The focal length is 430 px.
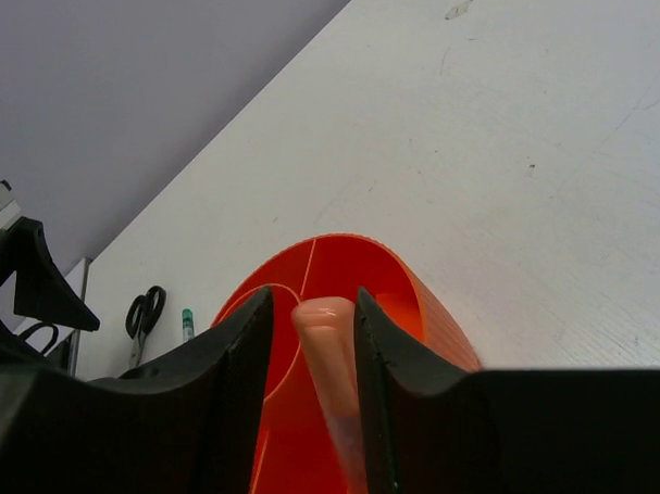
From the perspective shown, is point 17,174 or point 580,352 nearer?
point 580,352

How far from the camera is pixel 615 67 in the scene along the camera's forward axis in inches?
11.81

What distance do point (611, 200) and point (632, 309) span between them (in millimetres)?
72

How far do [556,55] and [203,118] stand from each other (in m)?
0.555

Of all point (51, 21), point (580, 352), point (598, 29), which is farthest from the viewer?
point (51, 21)

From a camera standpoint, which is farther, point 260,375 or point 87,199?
point 87,199

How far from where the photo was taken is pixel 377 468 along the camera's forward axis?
8.1 centimetres

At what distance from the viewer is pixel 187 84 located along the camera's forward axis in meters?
0.688

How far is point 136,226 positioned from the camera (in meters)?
0.713

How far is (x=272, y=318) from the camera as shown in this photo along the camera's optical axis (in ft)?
0.488

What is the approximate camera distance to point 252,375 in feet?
0.366

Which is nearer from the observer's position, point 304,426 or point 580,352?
point 304,426

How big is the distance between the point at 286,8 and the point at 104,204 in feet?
1.483

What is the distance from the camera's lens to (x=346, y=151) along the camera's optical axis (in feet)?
1.479

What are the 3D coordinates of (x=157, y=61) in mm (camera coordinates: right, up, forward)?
(-268, 288, 656)

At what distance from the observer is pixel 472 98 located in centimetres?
37.5

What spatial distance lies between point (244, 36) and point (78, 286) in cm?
49.8

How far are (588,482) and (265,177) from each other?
1.699ft

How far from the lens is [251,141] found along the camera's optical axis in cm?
61.4

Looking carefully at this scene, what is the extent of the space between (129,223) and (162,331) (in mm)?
370

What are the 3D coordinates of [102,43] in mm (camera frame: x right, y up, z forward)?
(-333, 298, 620)

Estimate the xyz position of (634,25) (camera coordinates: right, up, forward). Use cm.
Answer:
(22.4, 16.3, 31.0)

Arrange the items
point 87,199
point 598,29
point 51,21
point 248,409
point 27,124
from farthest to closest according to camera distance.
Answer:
point 87,199 > point 27,124 > point 51,21 > point 598,29 > point 248,409
